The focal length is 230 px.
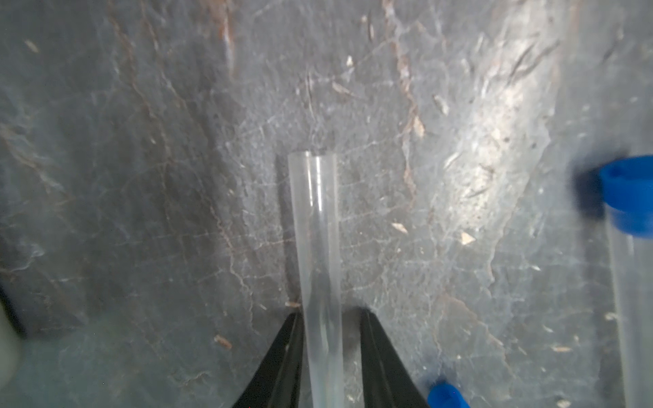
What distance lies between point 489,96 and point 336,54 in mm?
49

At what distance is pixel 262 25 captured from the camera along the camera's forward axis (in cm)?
6.9

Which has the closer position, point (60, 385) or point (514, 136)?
point (514, 136)

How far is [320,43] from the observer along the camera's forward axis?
0.069 m

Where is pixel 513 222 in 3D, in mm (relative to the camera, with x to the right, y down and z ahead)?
(65, 8, 81)

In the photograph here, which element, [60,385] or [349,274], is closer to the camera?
[349,274]

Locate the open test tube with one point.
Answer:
[315,230]

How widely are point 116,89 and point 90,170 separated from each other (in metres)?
0.031

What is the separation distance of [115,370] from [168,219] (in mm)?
87

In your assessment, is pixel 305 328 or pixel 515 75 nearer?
pixel 515 75

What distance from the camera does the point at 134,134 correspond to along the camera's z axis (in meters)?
0.080

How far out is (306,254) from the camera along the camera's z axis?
8.6 centimetres

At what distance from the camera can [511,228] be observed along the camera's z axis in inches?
3.20

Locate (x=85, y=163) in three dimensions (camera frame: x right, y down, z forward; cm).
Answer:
(-9.0, -1.2, 8.4)

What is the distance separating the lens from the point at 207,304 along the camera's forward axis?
98 millimetres

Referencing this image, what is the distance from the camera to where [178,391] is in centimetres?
11.4

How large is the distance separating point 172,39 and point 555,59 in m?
0.116

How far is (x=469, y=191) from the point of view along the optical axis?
0.079m
